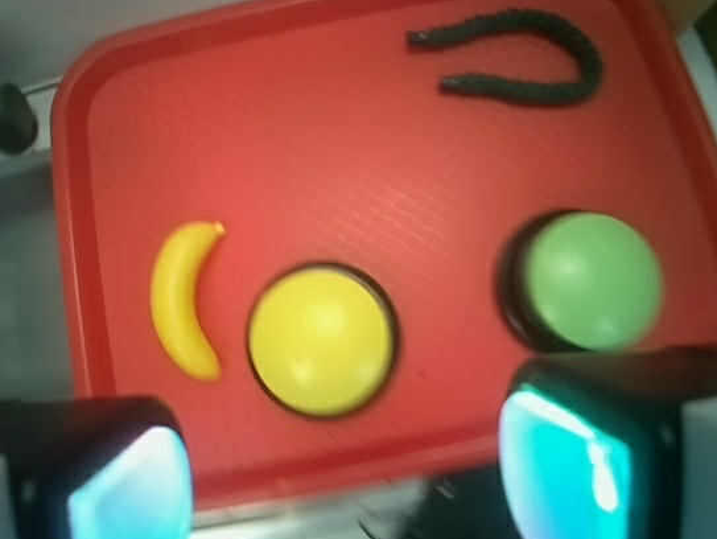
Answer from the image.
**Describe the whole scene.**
A red tray seen from above holds a toy banana, a yellow domed button, a green domed button and a dark cord bent into a U shape. Two dark gripper fingers with shiny cyan pads reach in at the bottom corners of the view.

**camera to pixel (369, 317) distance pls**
The camera is 8.7 inches from pixel (369, 317).

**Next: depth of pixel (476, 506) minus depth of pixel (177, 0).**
About -1.5 inches.

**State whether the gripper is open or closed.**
The gripper is open, with a wide gap between its two fingers.

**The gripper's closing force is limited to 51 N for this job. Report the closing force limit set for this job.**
51 N

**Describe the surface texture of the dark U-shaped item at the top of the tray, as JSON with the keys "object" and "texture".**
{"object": "dark U-shaped cord", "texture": "twisted or braided, rope-like"}

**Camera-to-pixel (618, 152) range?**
It's 10.5 inches away.

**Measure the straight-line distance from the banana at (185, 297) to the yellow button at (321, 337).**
Approximately 3.2 inches.

